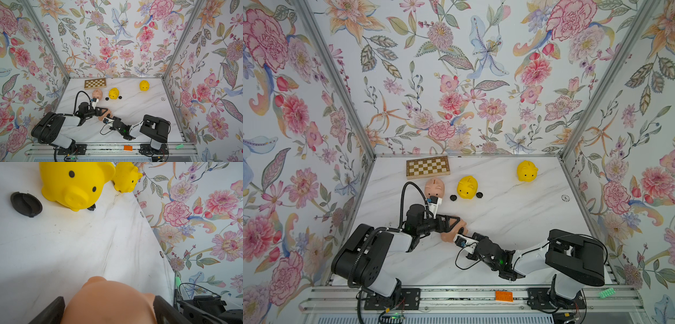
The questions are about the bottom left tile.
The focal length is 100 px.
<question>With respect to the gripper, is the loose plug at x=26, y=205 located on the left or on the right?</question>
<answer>left</answer>
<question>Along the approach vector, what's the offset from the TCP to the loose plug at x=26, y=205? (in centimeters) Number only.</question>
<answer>9</answer>
